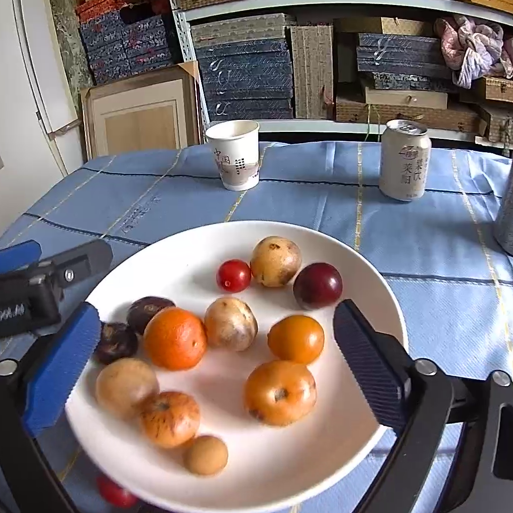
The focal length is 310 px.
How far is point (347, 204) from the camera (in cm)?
35.4
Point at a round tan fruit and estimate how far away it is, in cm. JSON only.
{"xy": [280, 388], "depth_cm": 15.5}
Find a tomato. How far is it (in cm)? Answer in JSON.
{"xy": [234, 276], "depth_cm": 25.5}
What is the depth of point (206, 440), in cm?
14.4
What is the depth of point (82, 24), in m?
1.269
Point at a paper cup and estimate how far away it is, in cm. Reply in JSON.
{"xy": [234, 139], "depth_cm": 37.6}
